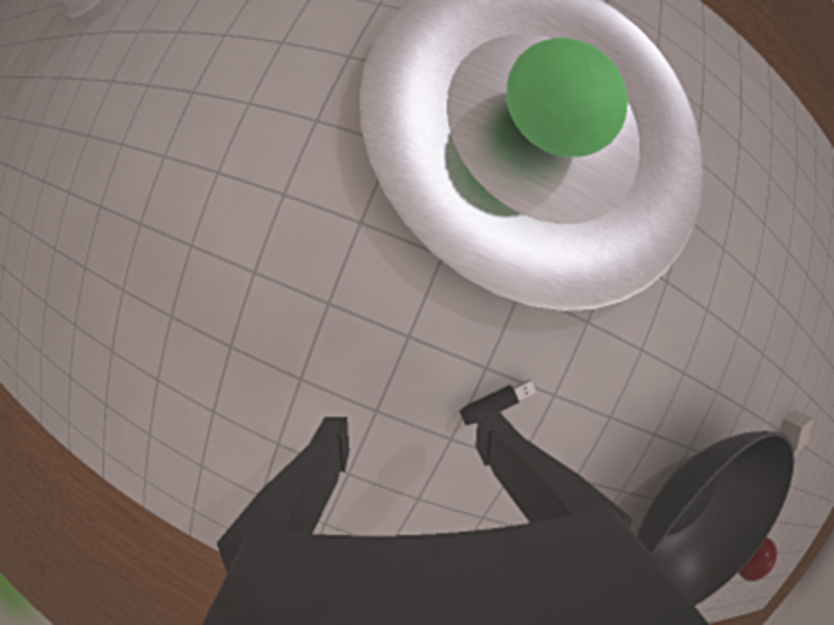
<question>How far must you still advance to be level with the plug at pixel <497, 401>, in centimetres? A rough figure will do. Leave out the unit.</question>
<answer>3</answer>
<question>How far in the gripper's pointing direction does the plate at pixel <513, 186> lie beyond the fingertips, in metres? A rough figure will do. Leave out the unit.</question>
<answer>0.04</answer>
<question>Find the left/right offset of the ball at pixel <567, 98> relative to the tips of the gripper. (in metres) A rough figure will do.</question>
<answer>right: 0.07</answer>
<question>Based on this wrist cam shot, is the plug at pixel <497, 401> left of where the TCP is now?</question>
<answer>no</answer>
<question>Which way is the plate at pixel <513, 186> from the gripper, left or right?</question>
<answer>right</answer>
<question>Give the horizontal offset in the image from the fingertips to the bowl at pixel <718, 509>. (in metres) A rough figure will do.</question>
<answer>right: 0.30</answer>
